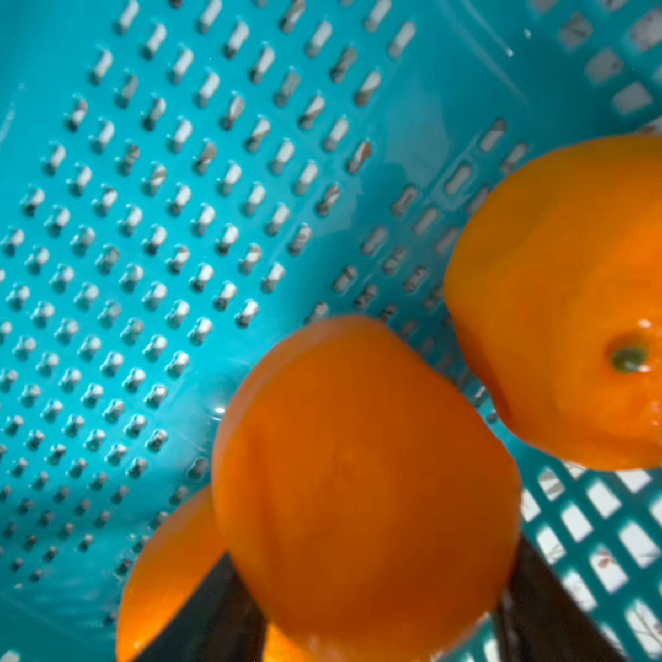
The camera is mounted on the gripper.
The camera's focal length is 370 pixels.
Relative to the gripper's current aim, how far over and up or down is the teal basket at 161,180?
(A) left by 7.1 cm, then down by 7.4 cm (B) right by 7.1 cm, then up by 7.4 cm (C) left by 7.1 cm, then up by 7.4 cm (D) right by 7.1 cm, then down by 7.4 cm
(C)
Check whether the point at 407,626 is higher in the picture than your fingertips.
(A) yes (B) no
(B)
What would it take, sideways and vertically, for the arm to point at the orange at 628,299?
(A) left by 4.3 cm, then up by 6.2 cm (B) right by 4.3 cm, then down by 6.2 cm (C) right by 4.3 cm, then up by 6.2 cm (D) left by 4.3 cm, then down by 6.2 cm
(C)
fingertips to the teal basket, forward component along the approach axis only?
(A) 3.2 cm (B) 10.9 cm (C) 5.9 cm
(C)
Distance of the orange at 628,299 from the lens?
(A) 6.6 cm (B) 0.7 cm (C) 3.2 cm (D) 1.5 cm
(A)
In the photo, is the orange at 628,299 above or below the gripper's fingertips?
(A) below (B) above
(B)
